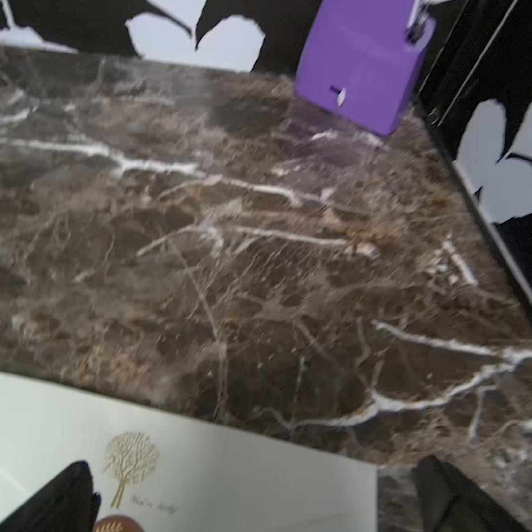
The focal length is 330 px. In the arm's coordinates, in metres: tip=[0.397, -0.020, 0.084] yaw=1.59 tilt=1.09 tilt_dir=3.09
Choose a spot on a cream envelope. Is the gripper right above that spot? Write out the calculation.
Cream envelope: at (236, 501)
Spot straight below the gripper: (237, 498)
Gap right in the image ≈ 0.000 m
Gap up in the image ≈ -0.001 m
Image right, in the arm's axes = (cos(yaw), sin(yaw)) = (cos(1.59), sin(1.59)) = (-0.019, 1.000)
Image up, in the arm's axes = (-sin(yaw), cos(yaw)) = (-1.000, -0.019)
Move = gap right × image right + gap up × image up = 0.000 × (-0.019, 1.000) + (-0.001) × (-1.000, -0.019) = (0.001, 0.000) m
Target = tip + move = (0.397, -0.020) + (0.001, 0.000) = (0.398, -0.020) m
Length of the move = √(0.001² + 0.000²) = 0.001 m
Lined up (within 0.02 m)? 0.001 < 0.02, so yes
